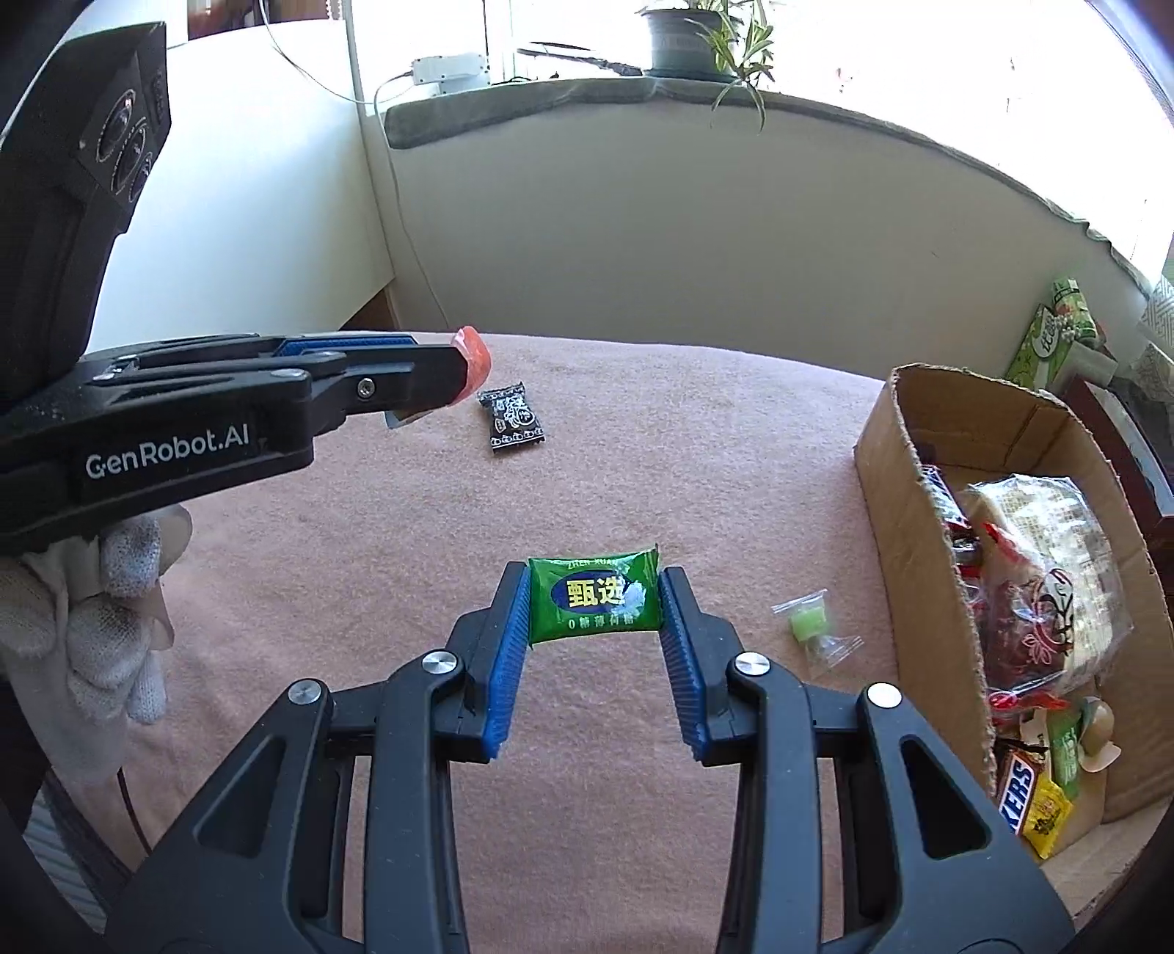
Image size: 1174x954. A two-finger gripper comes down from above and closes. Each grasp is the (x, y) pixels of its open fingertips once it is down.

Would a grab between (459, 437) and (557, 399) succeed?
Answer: Yes

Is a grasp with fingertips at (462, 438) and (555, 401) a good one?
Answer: Yes

